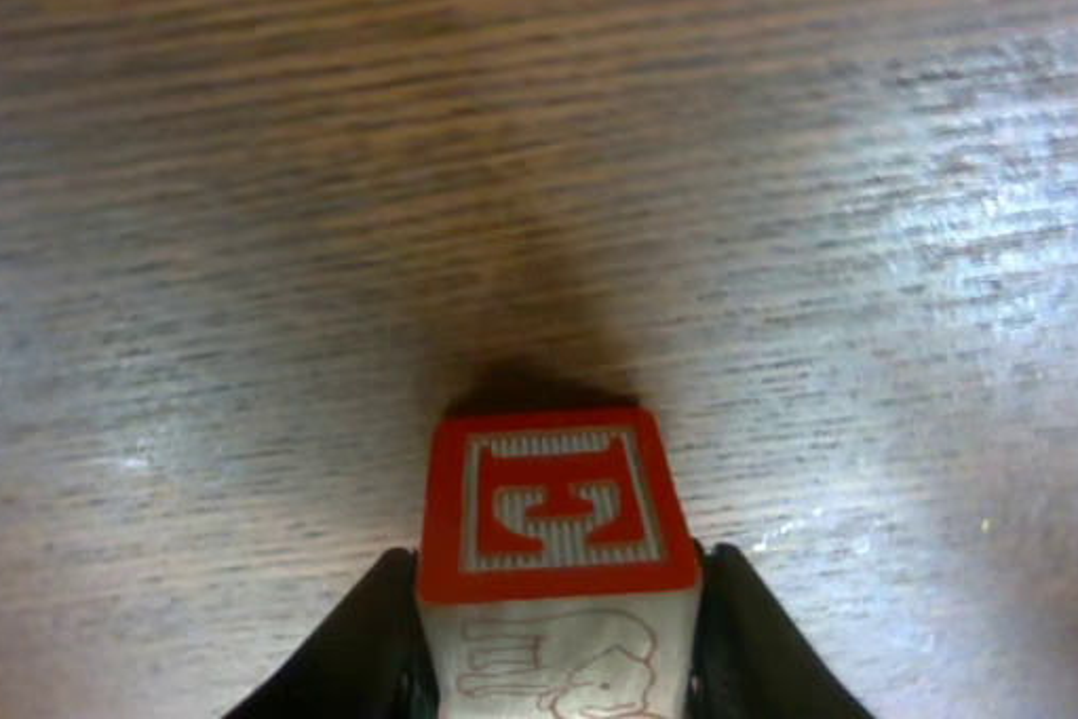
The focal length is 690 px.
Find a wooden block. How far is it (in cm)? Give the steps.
Position in the image: (560, 561)
Edge pixels: (420, 564), (697, 564)
Span in pixels = 697 - 420 = 277 px
Real span ≈ 2.9 cm
Distance from the camera = focal length · real span / span in pixels = 690 · 2.9 / 277 = 7.2 cm
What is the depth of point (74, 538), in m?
0.105
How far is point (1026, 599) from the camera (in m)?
0.124
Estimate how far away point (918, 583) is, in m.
0.120
